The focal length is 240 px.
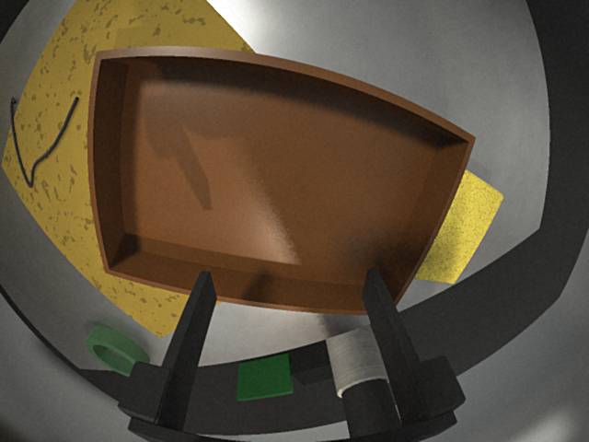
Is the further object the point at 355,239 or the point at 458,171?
the point at 355,239

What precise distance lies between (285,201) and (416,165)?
103 mm

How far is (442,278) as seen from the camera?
0.188m

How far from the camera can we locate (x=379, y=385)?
275mm

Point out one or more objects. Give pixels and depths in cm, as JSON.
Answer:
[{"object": "sponge", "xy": [461, 230], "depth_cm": 16.5}, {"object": "tray", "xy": [263, 177], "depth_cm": 15.5}]

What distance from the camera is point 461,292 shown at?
1.601 metres

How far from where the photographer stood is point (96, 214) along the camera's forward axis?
0.121 m

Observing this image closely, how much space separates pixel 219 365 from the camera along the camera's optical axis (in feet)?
5.742

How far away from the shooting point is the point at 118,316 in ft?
0.708

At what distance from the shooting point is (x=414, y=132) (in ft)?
0.483

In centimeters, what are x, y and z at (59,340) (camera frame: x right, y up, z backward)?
(-46.7, -23.7, -25.4)

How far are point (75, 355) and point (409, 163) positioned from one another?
2.092 feet

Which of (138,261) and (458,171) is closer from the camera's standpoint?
(458,171)

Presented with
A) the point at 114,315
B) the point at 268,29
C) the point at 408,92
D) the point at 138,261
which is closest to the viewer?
the point at 268,29

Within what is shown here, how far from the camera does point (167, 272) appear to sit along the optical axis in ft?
0.533

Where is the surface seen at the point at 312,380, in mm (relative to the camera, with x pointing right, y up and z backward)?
(135, -1204, -1492)

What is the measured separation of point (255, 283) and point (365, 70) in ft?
0.578

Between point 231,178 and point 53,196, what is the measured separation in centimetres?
19.2
